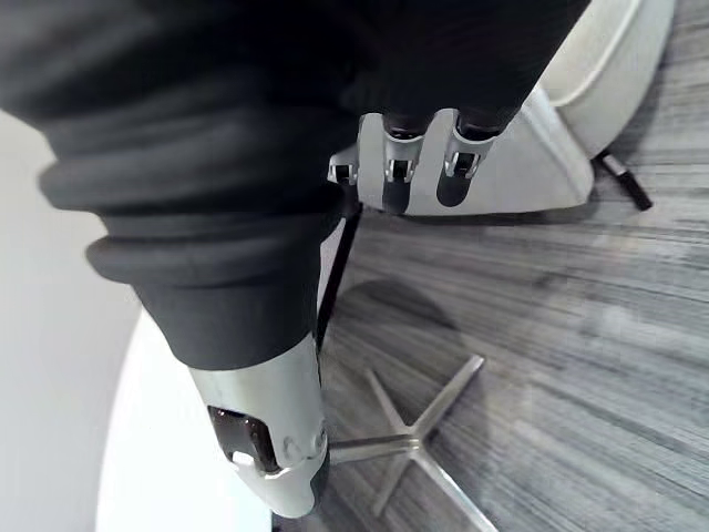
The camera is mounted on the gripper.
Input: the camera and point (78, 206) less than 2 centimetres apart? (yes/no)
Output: no
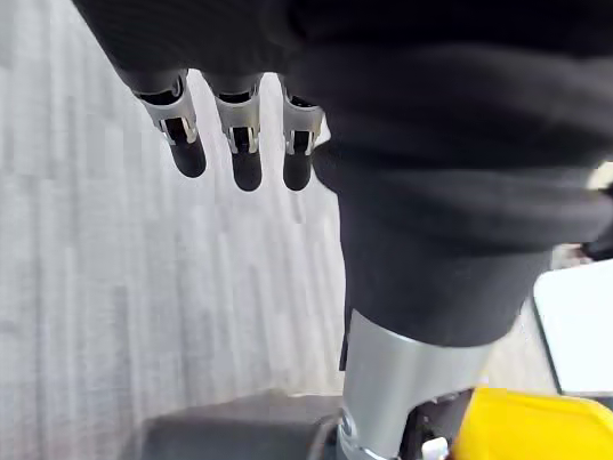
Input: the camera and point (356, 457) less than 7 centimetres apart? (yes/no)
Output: no
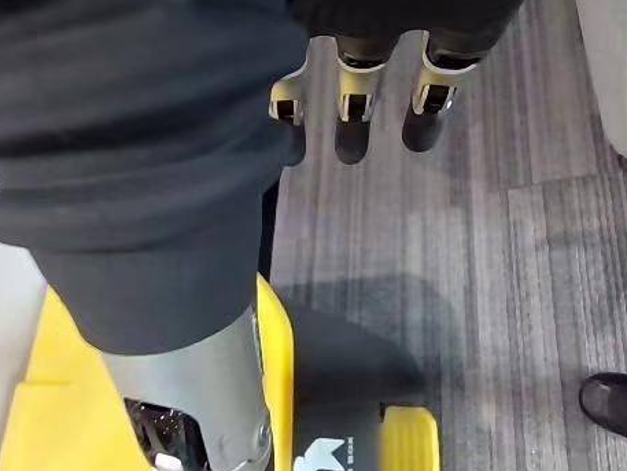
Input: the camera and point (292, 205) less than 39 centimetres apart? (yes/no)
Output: no
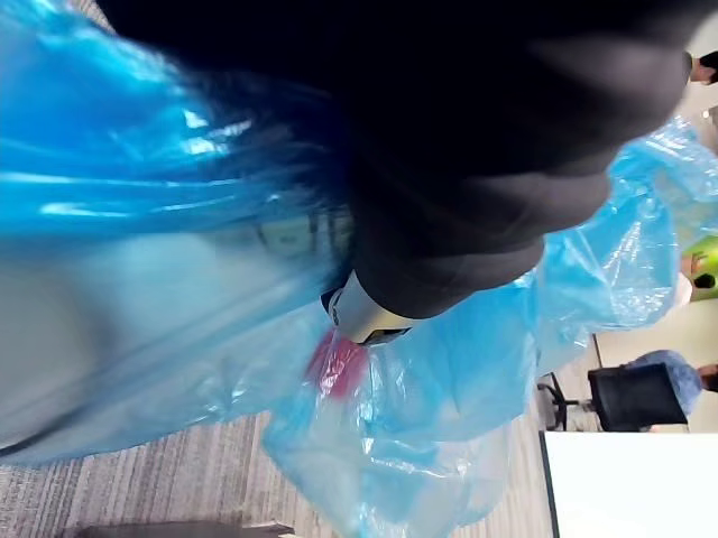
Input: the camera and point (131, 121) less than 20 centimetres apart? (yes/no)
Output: yes
